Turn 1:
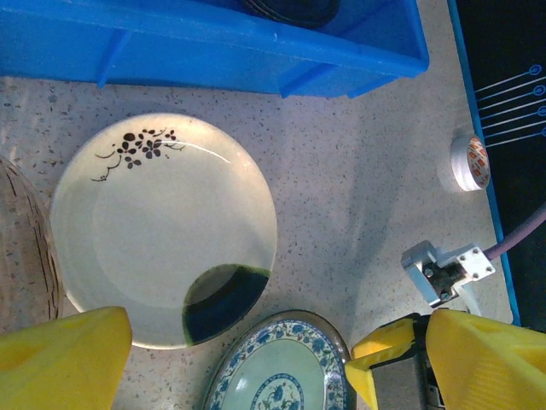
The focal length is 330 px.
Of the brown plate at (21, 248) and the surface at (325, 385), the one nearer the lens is the brown plate at (21, 248).
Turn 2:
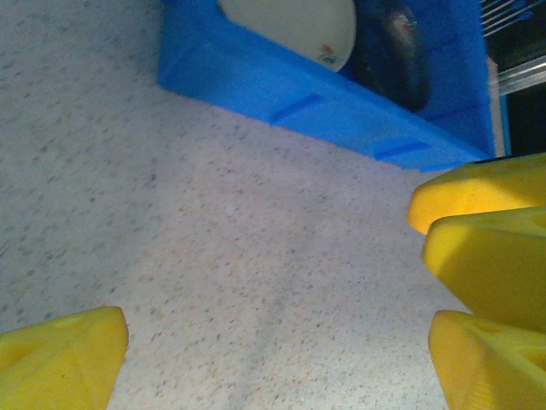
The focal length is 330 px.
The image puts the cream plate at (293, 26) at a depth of 28.6cm.
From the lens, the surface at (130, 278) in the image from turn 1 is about 20.6cm away.
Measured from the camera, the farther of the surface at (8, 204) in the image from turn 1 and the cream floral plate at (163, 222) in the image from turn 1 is the cream floral plate at (163, 222) in the image from turn 1.
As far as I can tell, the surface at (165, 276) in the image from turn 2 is 22.5cm from the camera.
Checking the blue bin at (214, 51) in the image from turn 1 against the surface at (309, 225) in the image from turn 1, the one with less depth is the blue bin at (214, 51) in the image from turn 1.
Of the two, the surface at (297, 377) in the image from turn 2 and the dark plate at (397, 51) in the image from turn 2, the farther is the dark plate at (397, 51) in the image from turn 2.
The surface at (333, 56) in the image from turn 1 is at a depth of 21.2cm.
